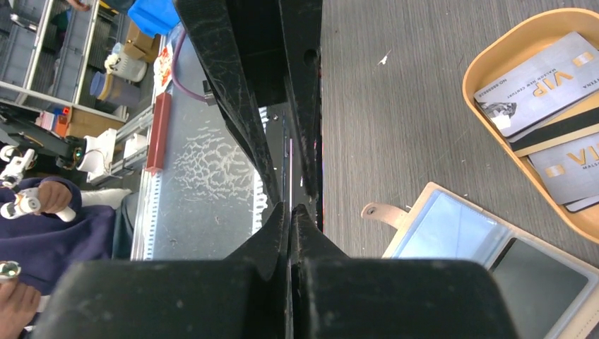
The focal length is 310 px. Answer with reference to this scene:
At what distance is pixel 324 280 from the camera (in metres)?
0.033

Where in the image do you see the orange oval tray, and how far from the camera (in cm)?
(471,71), 27.7 cm

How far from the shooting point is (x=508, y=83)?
27.4cm

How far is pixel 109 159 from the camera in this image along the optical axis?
922mm

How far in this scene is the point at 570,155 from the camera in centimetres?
24.3

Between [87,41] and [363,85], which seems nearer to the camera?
[363,85]

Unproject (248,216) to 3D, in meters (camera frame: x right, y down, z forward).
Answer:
(-0.077, 0.070, 0.496)

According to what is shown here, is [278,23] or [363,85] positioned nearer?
[278,23]

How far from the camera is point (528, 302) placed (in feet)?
0.794

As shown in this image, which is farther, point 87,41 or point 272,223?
point 87,41

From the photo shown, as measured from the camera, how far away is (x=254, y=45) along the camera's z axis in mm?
170

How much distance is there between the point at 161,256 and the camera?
658 millimetres

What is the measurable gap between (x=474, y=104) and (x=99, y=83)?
12.607 ft

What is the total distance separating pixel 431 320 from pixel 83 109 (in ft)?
13.140

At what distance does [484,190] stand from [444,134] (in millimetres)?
70

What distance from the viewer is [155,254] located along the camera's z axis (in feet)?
2.226

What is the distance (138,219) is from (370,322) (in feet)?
2.778

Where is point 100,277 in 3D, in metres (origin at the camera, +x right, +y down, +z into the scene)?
(-0.021, 0.011, 0.033)
